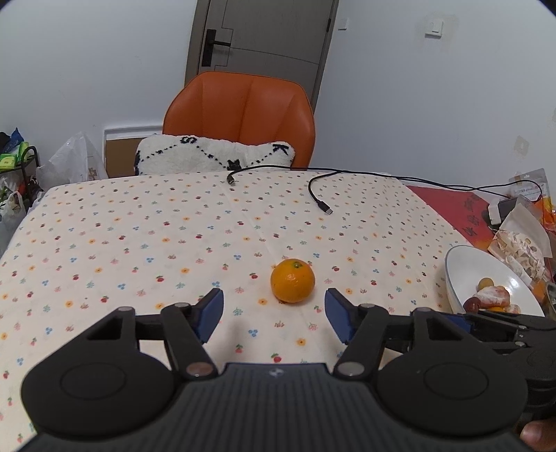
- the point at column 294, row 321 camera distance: 21.2 centimetres
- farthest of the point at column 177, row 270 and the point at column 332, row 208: The point at column 332, row 208
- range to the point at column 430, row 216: 44.7 centimetres
